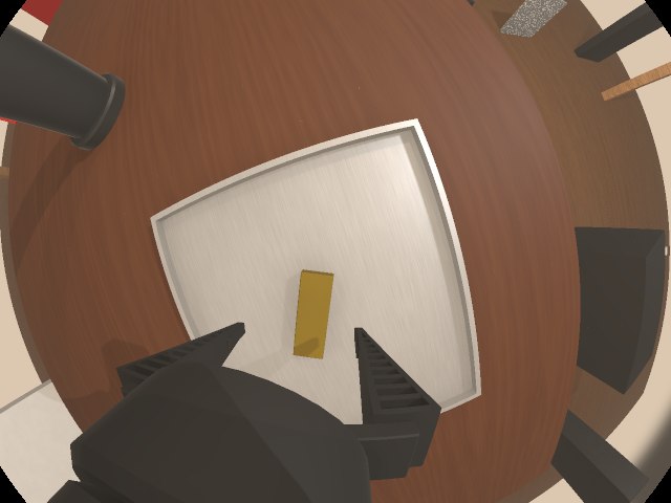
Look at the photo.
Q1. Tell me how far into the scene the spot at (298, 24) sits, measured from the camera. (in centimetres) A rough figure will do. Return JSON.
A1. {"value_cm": 15}

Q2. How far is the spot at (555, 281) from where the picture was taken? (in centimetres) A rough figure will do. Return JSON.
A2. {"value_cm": 17}

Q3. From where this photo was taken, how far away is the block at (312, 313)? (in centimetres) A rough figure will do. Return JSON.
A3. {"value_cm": 16}

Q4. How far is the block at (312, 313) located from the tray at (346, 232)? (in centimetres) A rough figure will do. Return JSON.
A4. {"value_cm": 6}

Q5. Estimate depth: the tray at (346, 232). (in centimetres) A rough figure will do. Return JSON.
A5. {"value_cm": 17}

